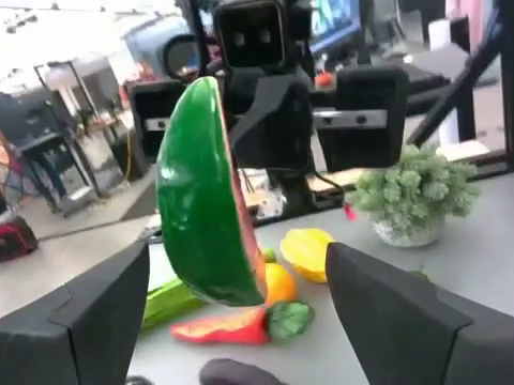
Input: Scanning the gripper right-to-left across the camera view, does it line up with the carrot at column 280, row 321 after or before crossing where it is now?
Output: before
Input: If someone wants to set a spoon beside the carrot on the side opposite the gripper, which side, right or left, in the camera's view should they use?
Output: right
